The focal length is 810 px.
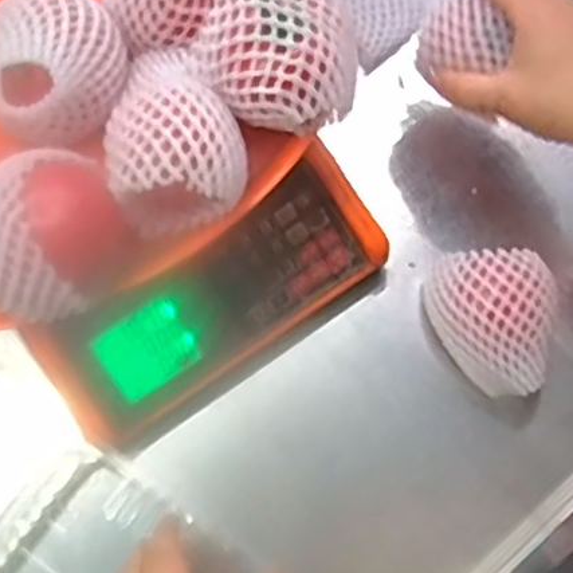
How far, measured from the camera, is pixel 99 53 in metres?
0.434

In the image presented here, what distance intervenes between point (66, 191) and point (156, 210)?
0.184 ft

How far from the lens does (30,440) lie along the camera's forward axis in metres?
0.539

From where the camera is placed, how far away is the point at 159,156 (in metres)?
0.411

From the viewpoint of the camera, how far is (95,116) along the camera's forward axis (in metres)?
0.426

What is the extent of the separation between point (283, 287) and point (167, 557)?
18.5cm

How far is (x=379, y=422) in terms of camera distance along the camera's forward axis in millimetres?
551

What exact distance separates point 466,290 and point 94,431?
0.249m

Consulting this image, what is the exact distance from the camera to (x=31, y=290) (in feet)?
1.300

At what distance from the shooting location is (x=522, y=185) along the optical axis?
675 mm

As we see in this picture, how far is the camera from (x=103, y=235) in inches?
16.66

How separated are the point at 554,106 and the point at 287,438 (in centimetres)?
26.6

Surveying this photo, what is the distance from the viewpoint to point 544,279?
51.5 cm

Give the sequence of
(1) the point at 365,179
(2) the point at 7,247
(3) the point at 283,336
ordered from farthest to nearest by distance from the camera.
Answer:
(1) the point at 365,179, (3) the point at 283,336, (2) the point at 7,247

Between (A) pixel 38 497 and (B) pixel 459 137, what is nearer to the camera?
(A) pixel 38 497

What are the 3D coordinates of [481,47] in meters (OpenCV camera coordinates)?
(0.118, -0.145, 0.487)

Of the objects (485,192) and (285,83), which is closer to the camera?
(285,83)

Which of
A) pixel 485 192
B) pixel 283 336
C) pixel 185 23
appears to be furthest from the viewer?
pixel 485 192

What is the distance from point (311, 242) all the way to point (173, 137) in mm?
150

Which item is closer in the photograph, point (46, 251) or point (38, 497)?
point (46, 251)

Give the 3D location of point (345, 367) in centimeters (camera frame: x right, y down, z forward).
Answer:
(4.0, 5.5, 55.9)

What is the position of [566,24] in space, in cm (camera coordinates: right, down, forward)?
(15.8, -14.7, 45.1)

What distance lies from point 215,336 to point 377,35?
0.848ft
